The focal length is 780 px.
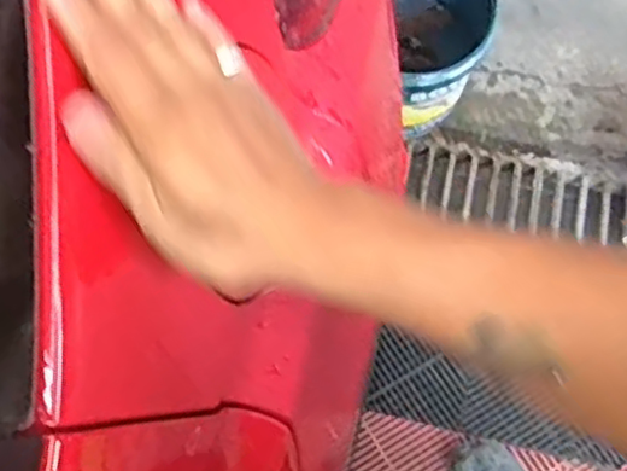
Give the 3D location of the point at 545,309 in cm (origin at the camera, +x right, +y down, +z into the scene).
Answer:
(10.4, 3.3, 35.2)

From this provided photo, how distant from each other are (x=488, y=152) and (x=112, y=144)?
1429 millimetres

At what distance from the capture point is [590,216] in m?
1.666

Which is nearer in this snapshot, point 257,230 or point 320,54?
point 257,230

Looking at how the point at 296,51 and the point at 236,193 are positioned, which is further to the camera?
the point at 296,51

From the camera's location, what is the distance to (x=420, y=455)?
4.597 ft

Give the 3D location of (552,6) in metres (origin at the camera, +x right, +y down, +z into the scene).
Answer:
(0.541, -0.514, 1.824)

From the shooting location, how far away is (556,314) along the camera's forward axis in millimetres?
351

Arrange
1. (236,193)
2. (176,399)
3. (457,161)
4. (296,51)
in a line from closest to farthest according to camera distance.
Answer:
(236,193) → (176,399) → (296,51) → (457,161)

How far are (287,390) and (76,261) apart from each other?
0.215 metres

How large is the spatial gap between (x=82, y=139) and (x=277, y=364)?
0.241 metres

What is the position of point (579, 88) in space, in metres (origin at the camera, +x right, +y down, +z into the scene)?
(0.578, -0.317, 1.743)

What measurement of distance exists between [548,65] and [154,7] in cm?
148.6

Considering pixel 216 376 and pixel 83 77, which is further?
pixel 216 376

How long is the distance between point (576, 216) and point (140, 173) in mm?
1431

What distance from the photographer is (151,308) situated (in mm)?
421

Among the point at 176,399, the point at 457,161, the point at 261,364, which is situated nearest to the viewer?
the point at 176,399

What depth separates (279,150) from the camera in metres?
0.382

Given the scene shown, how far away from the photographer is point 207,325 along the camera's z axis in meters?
0.467

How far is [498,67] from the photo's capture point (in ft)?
5.662

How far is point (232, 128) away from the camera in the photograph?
36.7 centimetres

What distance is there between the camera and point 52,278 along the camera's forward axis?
0.370m

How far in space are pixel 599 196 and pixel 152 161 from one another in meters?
1.482
